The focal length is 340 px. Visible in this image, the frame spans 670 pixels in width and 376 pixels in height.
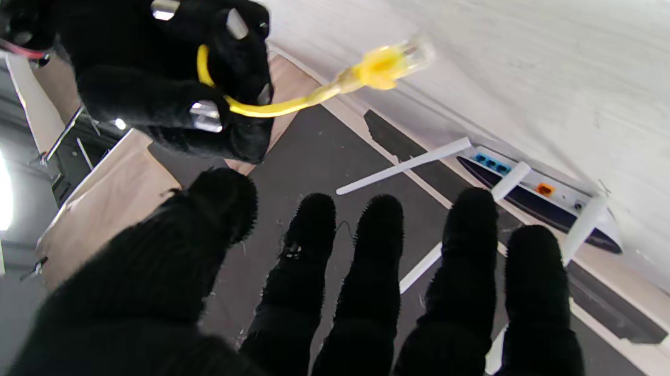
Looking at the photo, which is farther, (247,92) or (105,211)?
(105,211)

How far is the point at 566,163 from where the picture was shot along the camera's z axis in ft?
1.018

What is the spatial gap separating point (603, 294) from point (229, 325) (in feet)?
2.325

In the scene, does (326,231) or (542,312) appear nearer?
(542,312)

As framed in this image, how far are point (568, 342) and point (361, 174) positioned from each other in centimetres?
62.9

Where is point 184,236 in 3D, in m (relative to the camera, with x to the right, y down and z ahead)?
(-0.029, 0.009, 0.066)

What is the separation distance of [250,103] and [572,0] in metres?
0.166

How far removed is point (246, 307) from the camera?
76.7 cm

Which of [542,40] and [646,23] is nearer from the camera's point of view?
[646,23]

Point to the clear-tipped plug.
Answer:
(392, 64)

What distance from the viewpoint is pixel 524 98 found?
26.1cm

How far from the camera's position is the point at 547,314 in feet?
0.345

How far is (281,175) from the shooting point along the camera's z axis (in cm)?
82.6

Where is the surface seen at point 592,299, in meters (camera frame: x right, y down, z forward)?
(0.377, 0.164, 0.504)

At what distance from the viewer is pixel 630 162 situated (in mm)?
239

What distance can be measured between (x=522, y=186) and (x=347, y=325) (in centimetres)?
32.6

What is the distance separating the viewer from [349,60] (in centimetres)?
48.2

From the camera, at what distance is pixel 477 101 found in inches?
12.69
